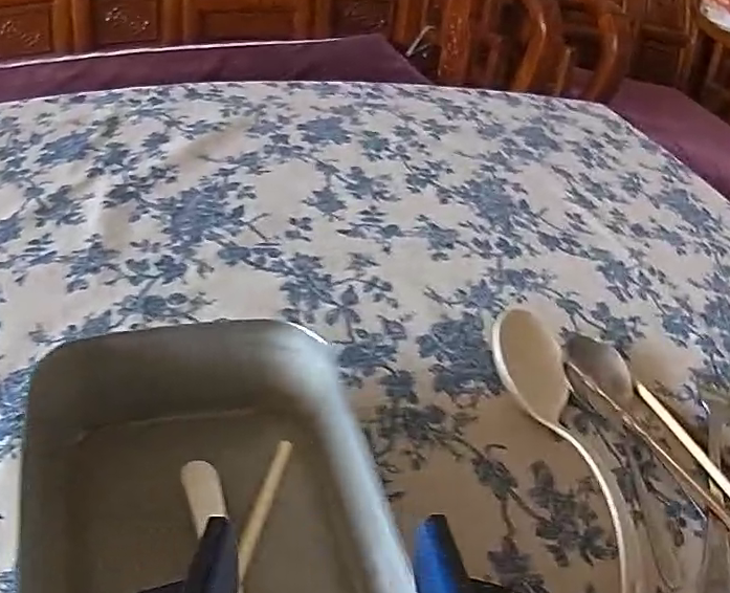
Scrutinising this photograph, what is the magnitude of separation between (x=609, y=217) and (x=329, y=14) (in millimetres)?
937

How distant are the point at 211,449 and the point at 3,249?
0.224m

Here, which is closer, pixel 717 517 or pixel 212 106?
pixel 717 517

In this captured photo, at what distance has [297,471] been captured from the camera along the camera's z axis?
271mm

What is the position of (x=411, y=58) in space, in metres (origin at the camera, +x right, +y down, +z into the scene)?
(0.094, -0.473, 1.214)

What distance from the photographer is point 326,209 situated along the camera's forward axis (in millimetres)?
463

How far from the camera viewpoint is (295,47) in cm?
118.6

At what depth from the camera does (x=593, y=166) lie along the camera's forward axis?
62.6cm

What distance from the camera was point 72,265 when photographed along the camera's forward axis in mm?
365

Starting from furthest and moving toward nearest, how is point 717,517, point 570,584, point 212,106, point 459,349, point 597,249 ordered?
point 212,106
point 597,249
point 459,349
point 717,517
point 570,584

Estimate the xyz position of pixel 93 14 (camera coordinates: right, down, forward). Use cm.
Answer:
(-52.4, -57.7, 111.6)

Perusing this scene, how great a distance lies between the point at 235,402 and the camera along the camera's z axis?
0.287 metres

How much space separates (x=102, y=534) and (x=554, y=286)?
1.054 feet

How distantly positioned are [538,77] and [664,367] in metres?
0.611

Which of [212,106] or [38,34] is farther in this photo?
[38,34]

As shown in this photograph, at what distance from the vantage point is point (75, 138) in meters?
0.522

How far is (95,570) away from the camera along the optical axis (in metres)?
0.217

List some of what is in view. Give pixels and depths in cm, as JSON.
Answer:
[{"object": "chopstick", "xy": [262, 500], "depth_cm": 25.4}, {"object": "tray", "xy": [80, 395], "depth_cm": 25.0}]
